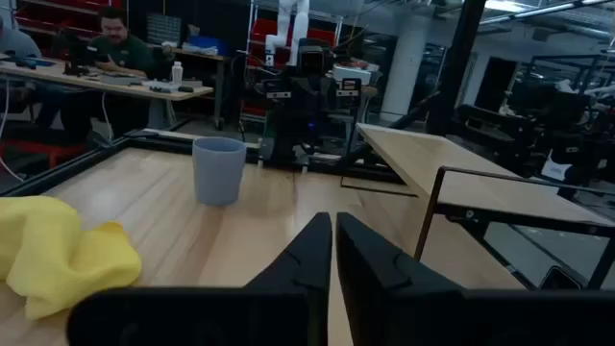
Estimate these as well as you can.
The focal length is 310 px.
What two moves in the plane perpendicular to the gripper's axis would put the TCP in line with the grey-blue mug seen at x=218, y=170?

It's 158 millimetres left and 106 millimetres down.

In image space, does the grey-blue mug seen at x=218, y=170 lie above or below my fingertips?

The grey-blue mug seen at x=218, y=170 appears above the fingertips in the 2D image.

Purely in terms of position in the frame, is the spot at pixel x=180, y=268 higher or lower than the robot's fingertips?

In the frame, the spot at pixel x=180, y=268 appears lower than the robot's fingertips.

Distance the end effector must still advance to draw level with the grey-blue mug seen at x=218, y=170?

Around 376 millimetres forward.

